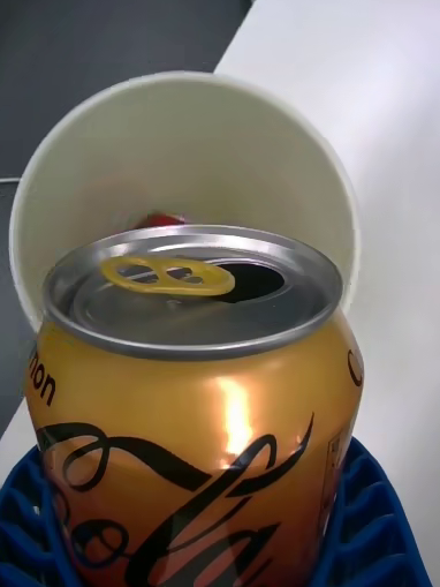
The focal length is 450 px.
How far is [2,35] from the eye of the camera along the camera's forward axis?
135.0 centimetres

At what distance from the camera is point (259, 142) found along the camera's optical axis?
12.55 inches

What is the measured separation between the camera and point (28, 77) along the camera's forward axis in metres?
1.33

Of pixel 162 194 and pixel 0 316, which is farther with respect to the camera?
pixel 0 316

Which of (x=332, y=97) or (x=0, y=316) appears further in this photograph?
(x=0, y=316)

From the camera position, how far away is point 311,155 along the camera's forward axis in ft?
0.95

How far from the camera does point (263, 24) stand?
55.7 cm

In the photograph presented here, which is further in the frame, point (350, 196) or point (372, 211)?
point (372, 211)

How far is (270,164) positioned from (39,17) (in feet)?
4.67

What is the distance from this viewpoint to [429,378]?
1.676 feet

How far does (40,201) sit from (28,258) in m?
0.04

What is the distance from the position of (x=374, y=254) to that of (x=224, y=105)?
30.0 centimetres

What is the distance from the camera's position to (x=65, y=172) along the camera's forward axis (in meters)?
0.29

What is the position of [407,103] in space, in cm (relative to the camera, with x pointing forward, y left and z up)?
(56.2, -23.1, 23.5)

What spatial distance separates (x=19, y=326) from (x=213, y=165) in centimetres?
100.8

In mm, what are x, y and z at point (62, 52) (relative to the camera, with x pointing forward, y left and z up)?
(1354, 484, 742)

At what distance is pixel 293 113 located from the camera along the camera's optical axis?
280 mm

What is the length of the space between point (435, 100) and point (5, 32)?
4.419ft

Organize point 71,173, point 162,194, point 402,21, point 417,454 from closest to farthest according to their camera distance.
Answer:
point 71,173 < point 162,194 < point 417,454 < point 402,21

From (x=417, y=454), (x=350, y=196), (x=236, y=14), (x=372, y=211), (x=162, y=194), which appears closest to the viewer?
(x=350, y=196)

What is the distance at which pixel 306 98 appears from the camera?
1.802 ft

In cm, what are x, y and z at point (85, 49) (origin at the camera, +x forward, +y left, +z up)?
(136.3, 41.5, 75.6)

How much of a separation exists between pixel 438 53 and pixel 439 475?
507 mm
